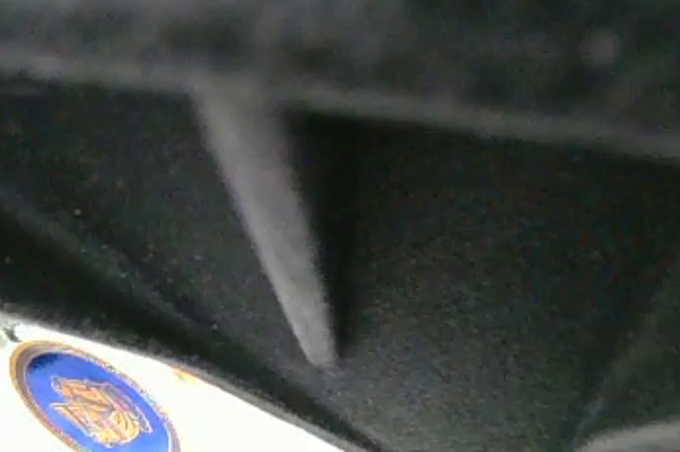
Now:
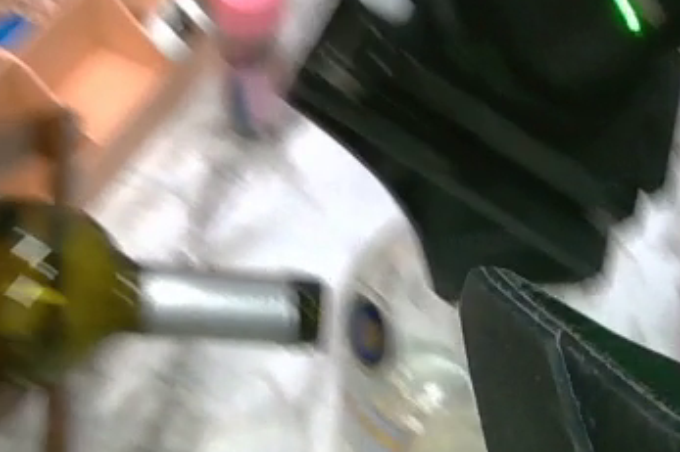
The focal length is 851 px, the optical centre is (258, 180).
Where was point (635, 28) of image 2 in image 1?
out of view
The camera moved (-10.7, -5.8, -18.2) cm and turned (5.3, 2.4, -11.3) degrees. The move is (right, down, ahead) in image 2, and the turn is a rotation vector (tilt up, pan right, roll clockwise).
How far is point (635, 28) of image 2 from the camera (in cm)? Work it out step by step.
Match in image 1: out of view, so can't triangulate
Depth ≈ 17.6 cm
